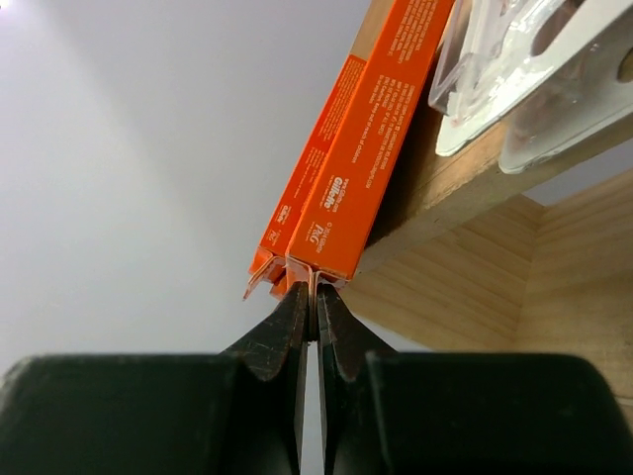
Compared with the fingertips, the orange box located at 321,222 sits off to the side by 0.6 cm right.
The photo places the orange box located at 321,222 at a depth of 13.5 cm.
